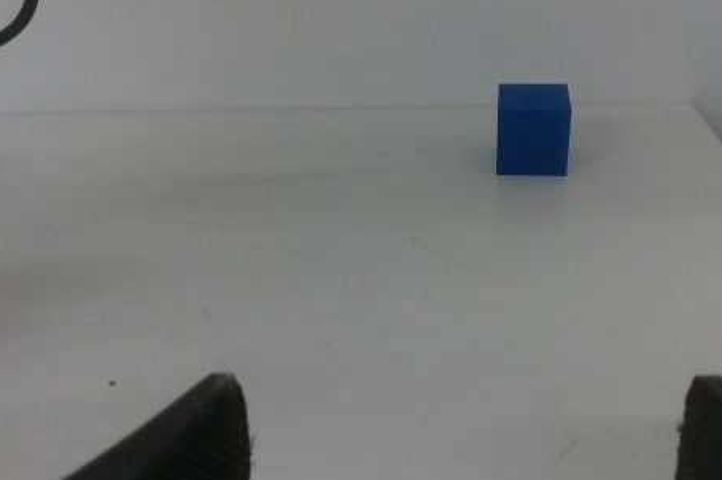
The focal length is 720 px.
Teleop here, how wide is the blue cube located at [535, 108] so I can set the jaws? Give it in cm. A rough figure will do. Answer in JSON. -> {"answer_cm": 5}
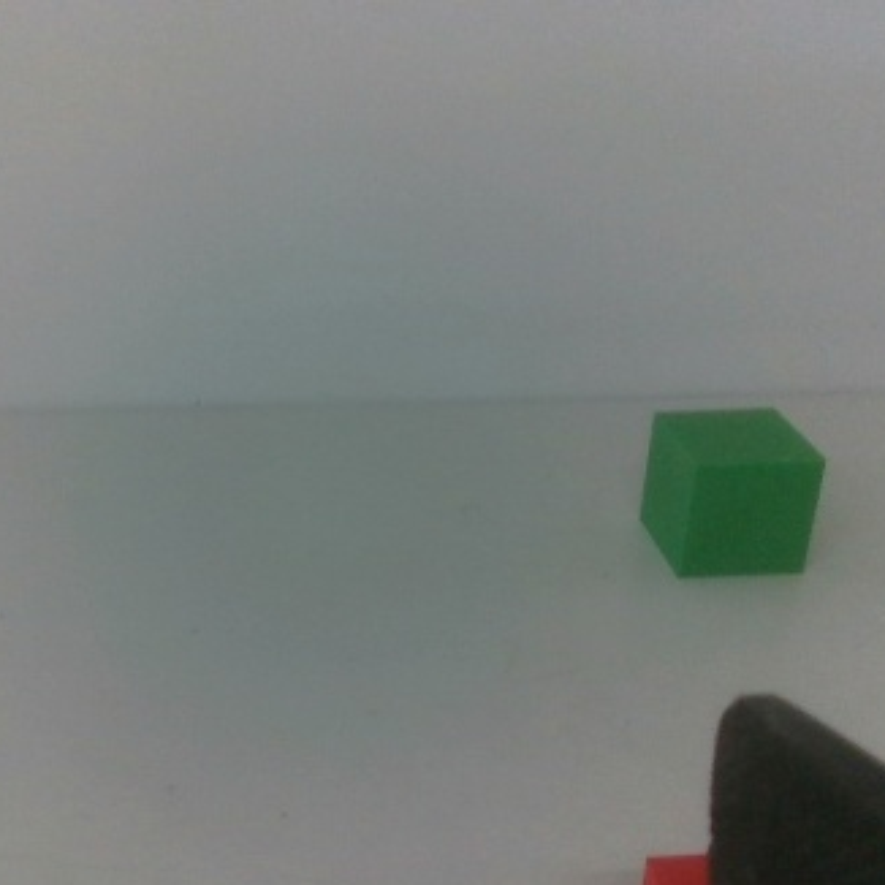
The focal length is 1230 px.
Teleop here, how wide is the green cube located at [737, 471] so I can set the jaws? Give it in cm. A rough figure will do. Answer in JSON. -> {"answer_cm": 7}
